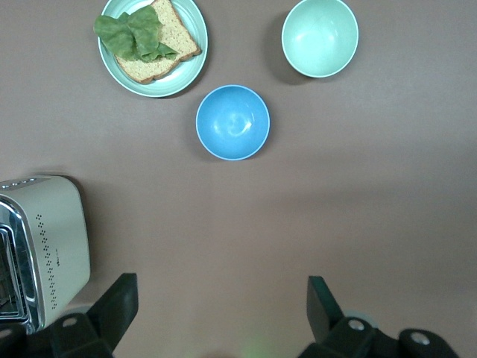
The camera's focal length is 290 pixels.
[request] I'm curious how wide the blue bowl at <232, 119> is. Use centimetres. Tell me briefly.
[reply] Just about 13.4 cm.
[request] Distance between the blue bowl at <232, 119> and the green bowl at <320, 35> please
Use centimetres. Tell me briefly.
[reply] Around 22.9 cm, point to point.
